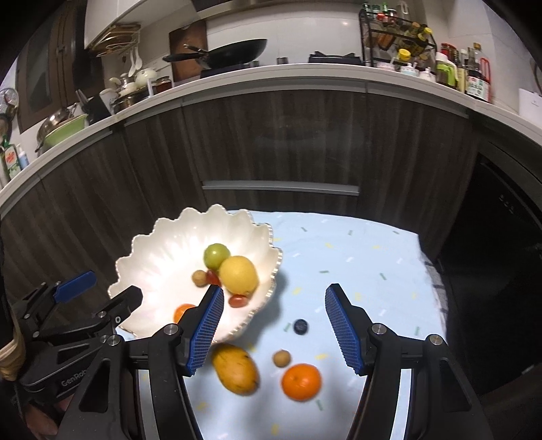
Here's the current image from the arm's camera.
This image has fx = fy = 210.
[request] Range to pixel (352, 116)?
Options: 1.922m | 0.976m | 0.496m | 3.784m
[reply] 0.496m
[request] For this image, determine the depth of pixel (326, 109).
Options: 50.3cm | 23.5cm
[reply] 50.3cm
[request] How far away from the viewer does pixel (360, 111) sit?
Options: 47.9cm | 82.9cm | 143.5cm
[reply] 47.9cm
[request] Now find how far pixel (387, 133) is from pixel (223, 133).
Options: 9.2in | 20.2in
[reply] 20.2in
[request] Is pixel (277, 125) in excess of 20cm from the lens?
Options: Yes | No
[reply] Yes
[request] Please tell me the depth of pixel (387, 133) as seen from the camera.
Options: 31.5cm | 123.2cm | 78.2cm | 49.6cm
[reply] 49.6cm
